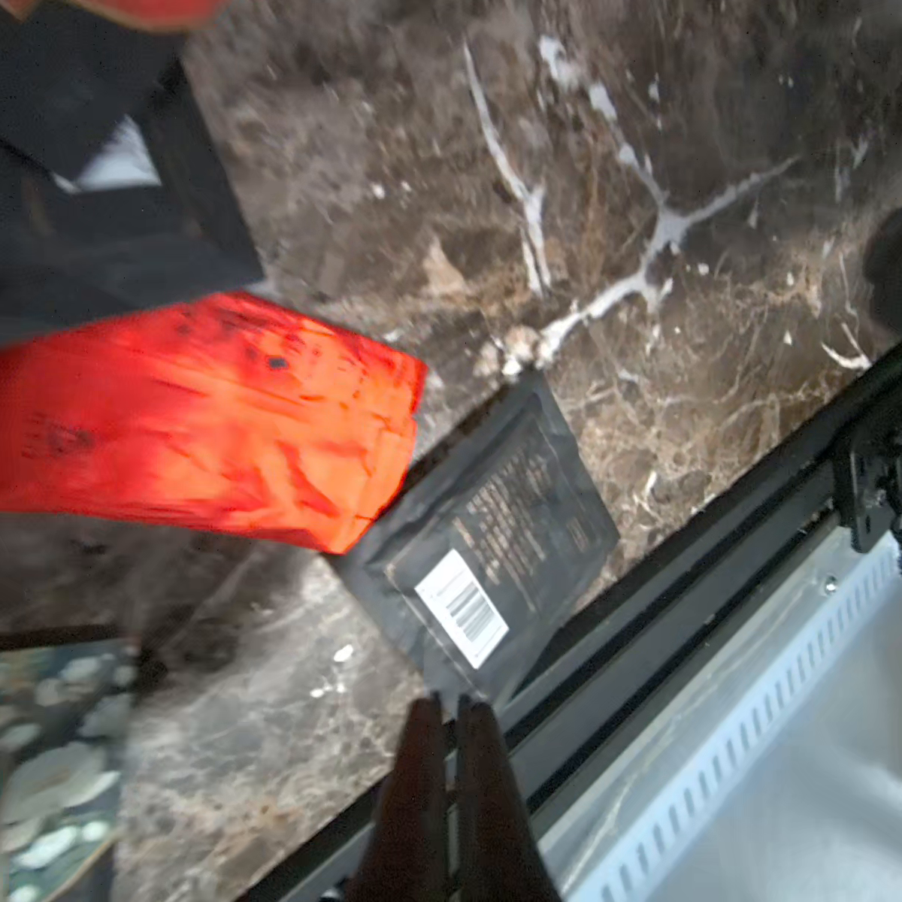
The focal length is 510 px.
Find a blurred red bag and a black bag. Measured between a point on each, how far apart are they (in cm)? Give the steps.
Blurred red bag: pixel (148, 421), depth ≈ 10.2 cm
Black bag: pixel (489, 538), depth ≈ 16.1 cm
Difference in the image plane ≈ 7.9 cm
Depth difference = 16.1 − 10.2 = 5.9 cm
Total distance = √(difference in the image plane² + depth difference²) = √(7.9² + 5.9²) = 9.9 cm
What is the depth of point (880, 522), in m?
0.297
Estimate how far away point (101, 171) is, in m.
0.093
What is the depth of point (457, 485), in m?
0.154
